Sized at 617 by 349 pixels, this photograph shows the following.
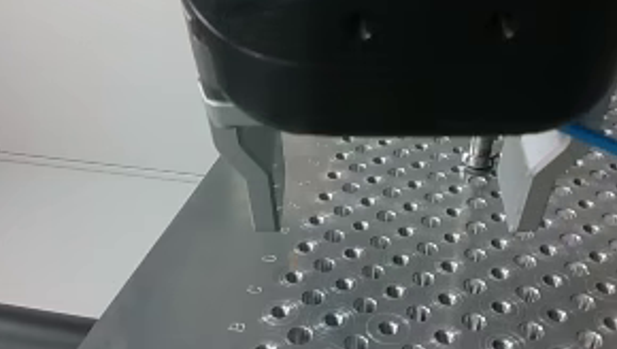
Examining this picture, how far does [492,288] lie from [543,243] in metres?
0.040

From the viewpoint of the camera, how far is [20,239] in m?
1.396

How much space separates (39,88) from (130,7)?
0.336 metres

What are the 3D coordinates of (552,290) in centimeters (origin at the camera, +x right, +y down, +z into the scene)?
(9.4, 4.5, 24.5)

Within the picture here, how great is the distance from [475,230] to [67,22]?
1.351 m

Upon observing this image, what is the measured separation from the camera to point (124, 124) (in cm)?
154.5

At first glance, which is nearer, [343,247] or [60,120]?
[343,247]

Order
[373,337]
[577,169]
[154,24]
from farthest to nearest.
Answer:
[154,24]
[577,169]
[373,337]

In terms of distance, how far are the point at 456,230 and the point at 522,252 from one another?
0.029 metres

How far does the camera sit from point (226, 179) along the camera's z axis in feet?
1.041

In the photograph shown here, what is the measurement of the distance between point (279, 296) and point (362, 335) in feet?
0.119

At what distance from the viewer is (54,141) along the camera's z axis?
1.619m

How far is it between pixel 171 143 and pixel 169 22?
0.296 meters

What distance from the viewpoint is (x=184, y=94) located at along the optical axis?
146.8 cm

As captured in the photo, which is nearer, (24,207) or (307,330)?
(307,330)

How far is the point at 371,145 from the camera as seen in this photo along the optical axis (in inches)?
13.67

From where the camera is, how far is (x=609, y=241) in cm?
27.2

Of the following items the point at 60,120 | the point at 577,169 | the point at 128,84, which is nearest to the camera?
the point at 577,169

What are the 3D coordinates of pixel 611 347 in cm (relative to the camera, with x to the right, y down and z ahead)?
(10.6, 6.0, 21.9)

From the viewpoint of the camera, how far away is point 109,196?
5.018 ft

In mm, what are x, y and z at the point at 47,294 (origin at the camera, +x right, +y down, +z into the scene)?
(-485, 225, 1240)

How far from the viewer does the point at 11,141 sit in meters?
1.655

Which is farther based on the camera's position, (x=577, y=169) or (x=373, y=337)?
(x=577, y=169)
